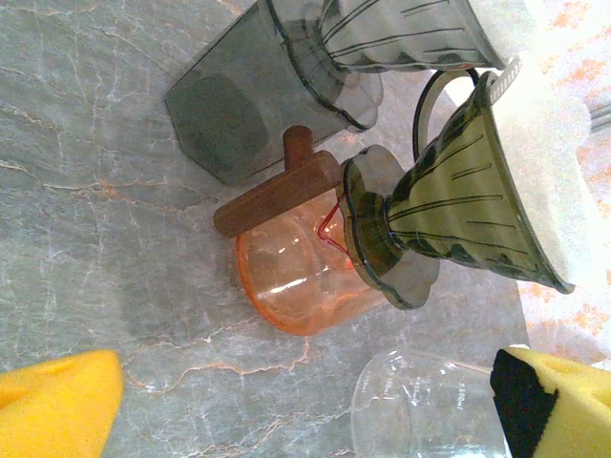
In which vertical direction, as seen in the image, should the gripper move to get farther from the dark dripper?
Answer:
Down.
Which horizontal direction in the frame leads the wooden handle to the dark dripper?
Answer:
Right.
